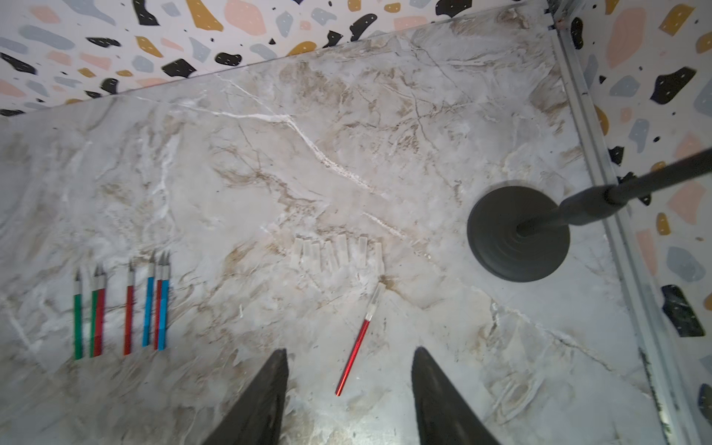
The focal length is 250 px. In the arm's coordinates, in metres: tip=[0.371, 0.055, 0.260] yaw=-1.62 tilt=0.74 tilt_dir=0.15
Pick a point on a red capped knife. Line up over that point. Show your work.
Red capped knife: at (361, 331)
Where the gripper would land: (384, 312)
Gap right in the image ≈ -0.030 m
Gap up in the image ≈ -0.022 m
Image right, in the arm's axes = (cos(yaw), sin(yaw)) = (cos(-1.62), sin(-1.62)) = (-0.049, -0.999)
Image up, in the arm's axes = (-sin(yaw), cos(yaw)) = (0.999, -0.049)
Move = gap right * image right + gap up * image up = -0.030 * (-0.049, -0.999) + (-0.022) * (0.999, -0.049) = (-0.021, 0.031) m
Goal = tip + move = (0.371, 0.055) + (-0.021, 0.031) = (0.350, 0.086) m
Distance to move = sqrt((-0.021)^2 + 0.031^2) = 0.037 m
Lined up already (within 0.02 m)? 0.037 >= 0.02, so no
